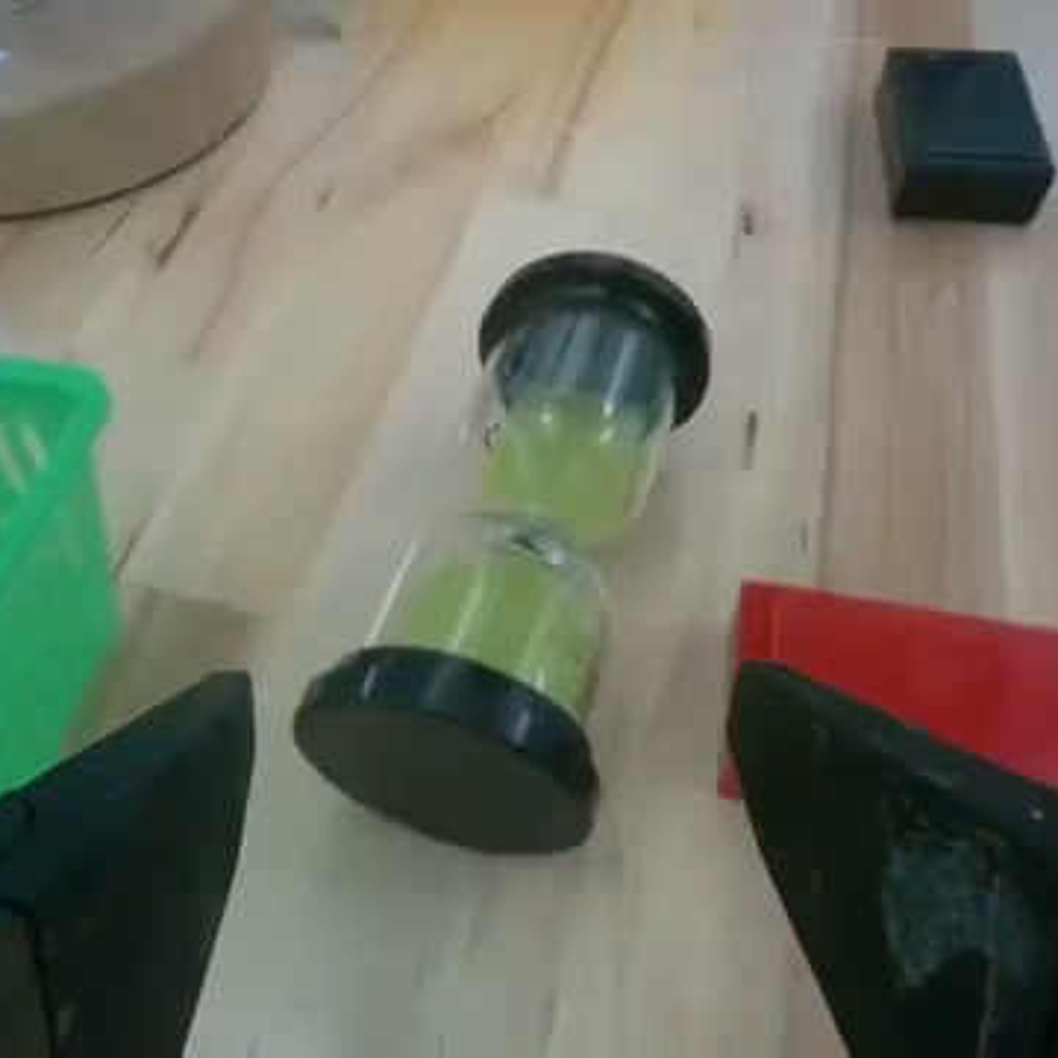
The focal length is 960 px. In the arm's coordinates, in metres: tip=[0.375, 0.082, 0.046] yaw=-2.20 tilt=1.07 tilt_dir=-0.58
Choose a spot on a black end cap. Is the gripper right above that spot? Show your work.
Black end cap: pixel (442, 739)
Where the gripper would land: (512, 823)
Offset right in the picture ≈ -0.009 m
Offset up in the picture ≈ 0.007 m
Picture right, in the arm's axes = (cos(yaw), sin(yaw)) = (cos(-2.20), sin(-2.20)) = (-0.589, -0.808)
Picture up, in the arm's axes = (-sin(yaw), cos(yaw)) = (0.808, -0.589)
Move = offset right * picture right + offset up * picture up = -0.009 * (-0.589, -0.808) + 0.007 * (0.808, -0.589) = (0.011, 0.003) m
Goal = tip + move = (0.375, 0.082) + (0.011, 0.003) = (0.386, 0.085) m
Length of the move = sqrt(0.011^2 + 0.003^2) = 0.011 m
Lined up (within 0.02 m)? 0.011 < 0.02, so yes
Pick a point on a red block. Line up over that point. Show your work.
Red block: pixel (1021, 692)
Where the gripper would land: (512, 823)
Offset right in the picture ≈ 0.082 m
Offset up in the picture ≈ 0.022 m
Picture right, in the arm's axes = (cos(yaw), sin(yaw)) = (cos(-2.20), sin(-2.20)) = (-0.589, -0.808)
Picture up, in the arm's axes = (-sin(yaw), cos(yaw)) = (0.808, -0.589)
Move = offset right * picture right + offset up * picture up = 0.082 * (-0.589, -0.808) + 0.022 * (0.808, -0.589) = (-0.031, -0.079) m
Goal = tip + move = (0.375, 0.082) + (-0.031, -0.079) = (0.344, 0.003) m
Length of the move = sqrt((-0.031)^2 + (-0.079)^2) = 0.085 m
Lined up before the move (within 0.02 m)? 0.085 >= 0.02, so no
